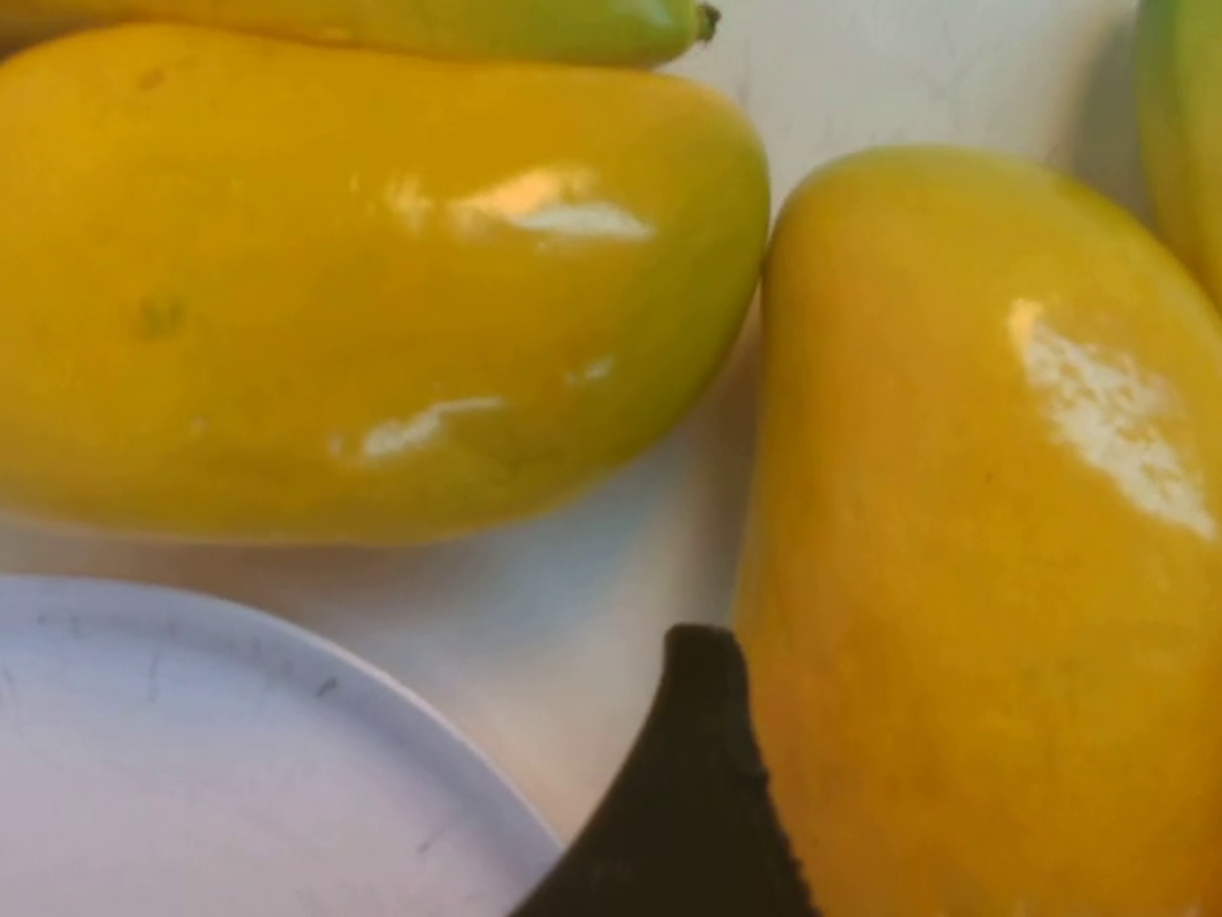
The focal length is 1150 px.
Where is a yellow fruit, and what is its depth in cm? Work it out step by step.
Position in the image: (333, 295)
Opposite edges: (358, 540), (390, 56)
Apparent size = sqrt((390 - 358)^2 + (540 - 56)^2) = 485 px
Physical size: about 6.1 cm
Distance from the camera = focal length * physical size / apparent size = 1150 * 6.1 / 485 = 14.5 cm
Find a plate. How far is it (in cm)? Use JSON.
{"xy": [205, 763], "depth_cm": 19.6}
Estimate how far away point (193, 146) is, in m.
0.14
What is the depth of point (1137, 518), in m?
0.12
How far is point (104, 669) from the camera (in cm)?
19.5
